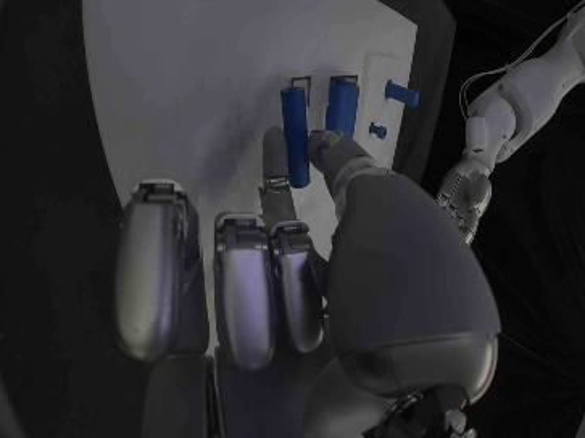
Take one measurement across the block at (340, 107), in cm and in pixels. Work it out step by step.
Physical size ~ 2.5 cm
Edges: (328, 105), (357, 110)
Size in the image = sqrt((357 - 328)**2 + (110 - 105)**2) = 29 px
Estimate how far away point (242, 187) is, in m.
0.154
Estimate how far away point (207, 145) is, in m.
0.121
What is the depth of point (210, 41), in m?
0.101
